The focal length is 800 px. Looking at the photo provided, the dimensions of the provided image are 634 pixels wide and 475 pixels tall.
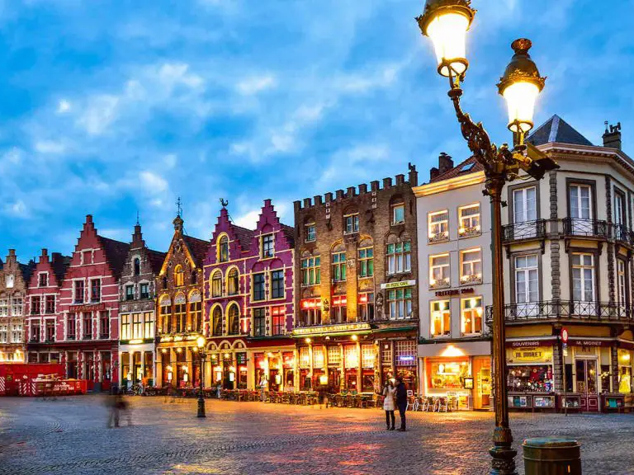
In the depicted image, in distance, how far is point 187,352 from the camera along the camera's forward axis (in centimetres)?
5648

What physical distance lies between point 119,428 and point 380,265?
22.1 metres

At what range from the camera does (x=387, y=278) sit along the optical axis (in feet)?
146

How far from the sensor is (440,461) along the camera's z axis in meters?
15.9

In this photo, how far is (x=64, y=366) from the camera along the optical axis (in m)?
64.3

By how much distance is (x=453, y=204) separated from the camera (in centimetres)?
4127

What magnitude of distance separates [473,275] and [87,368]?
3613cm

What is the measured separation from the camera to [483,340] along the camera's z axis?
39.0 metres

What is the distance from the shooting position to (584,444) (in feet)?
63.1

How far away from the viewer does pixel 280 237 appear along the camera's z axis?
168 ft

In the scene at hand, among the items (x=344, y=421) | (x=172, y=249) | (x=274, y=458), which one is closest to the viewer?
(x=274, y=458)

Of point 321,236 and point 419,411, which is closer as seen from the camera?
point 419,411

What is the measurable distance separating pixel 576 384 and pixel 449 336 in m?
7.16

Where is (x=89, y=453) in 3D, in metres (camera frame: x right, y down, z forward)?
(-5.19, 4.93, 18.35)

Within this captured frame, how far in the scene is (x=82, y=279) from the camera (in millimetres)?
64844

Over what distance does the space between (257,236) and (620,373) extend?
24.6m

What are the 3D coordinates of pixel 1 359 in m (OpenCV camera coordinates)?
(-27.01, 10.42, 68.95)

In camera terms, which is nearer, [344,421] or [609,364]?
[344,421]

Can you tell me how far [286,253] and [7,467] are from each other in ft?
116

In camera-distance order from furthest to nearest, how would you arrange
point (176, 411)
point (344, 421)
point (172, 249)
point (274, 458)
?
1. point (172, 249)
2. point (176, 411)
3. point (344, 421)
4. point (274, 458)

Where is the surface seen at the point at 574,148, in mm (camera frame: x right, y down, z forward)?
(11876, -4136, 36668)

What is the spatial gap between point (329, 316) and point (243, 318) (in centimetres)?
768

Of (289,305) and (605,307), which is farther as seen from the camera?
(289,305)
